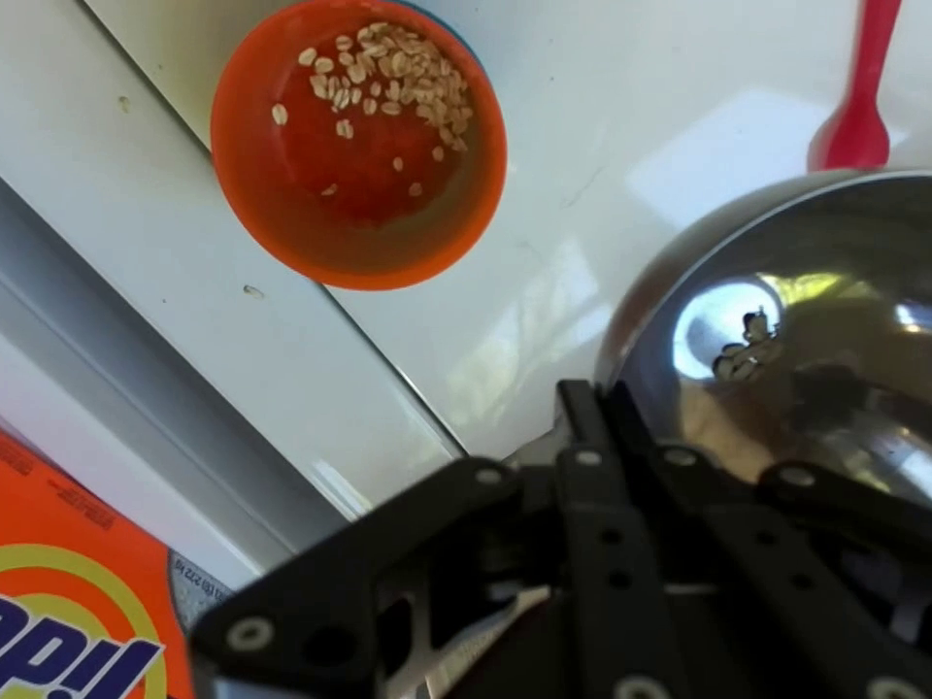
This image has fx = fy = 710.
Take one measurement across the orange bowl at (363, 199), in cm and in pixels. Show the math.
Physical size ≈ 11.9 cm
Opposite edges: (211, 145), (506, 145)
Size in the image = 506 - 211 = 295 px
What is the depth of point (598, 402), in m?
0.154
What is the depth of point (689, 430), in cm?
20.7
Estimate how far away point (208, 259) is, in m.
0.367
